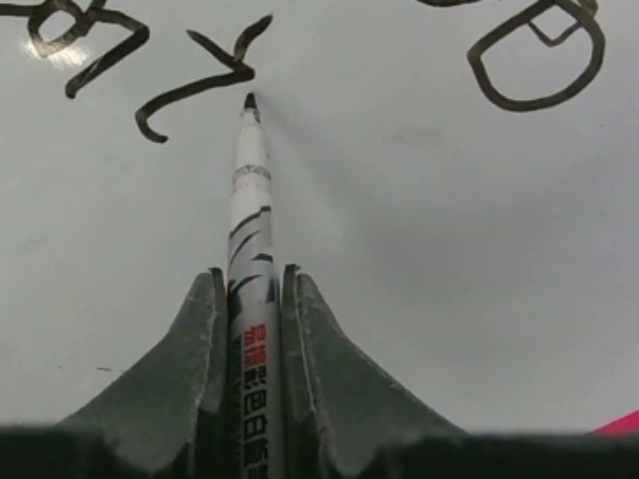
Query: Is distance camera to the spot at (384, 208) smaller than 140 millimetres?
Result: no
Query: What distance is the spot at (37, 134) from the camera at? Measure in millimetres. A rough figure will do. Tell me briefly.
Result: Depth: 202 millimetres.
Query: How far from the camera would you say the spot at (608, 307) is? Measure in millimetres. A rough figure will do. Answer in a sentence.
Result: It's roughly 219 millimetres from the lens.
Query: Give me the depth of the spot at (256, 442). Measure in millimetres. A rough figure will do. Tell me briefly.
Result: 93 millimetres from the camera.
Query: i need the depth for the spot at (490, 316)
Measure in millimetres. A rough figure will do. Tell me briefly.
Result: Roughly 225 millimetres.
Query: The spot at (34, 120) — depth? Measure in millimetres. A rough figure will do. Tell me briefly.
Result: About 200 millimetres.
